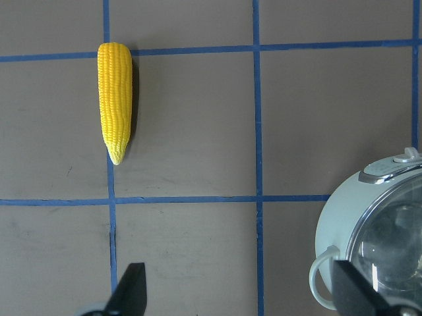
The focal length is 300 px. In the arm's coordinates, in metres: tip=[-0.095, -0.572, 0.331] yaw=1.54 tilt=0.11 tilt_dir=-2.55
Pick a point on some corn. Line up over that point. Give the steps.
Corn: at (115, 99)
Spot straight below the gripper: (233, 190)
Error right in the image: about -0.173 m
Error up in the image: about 0.142 m
Image right, in the arm's axes = (cos(yaw), sin(yaw)) = (cos(1.54), sin(1.54)) = (0.031, 1.000)
Image up, in the arm's axes = (-sin(yaw), cos(yaw)) = (-1.000, 0.031)
Move = error right * image right + error up * image up = -0.173 * (0.031, 1.000) + 0.142 * (-1.000, 0.031) = (-0.147, -0.169) m
Target = tip + move = (-0.095, -0.572) + (-0.147, -0.169) = (-0.242, -0.741) m
Length of the move = sqrt((-0.147)^2 + (-0.169)^2) = 0.224 m
Lined up to begin with (within 0.02 m)? 0.224 >= 0.02, so no
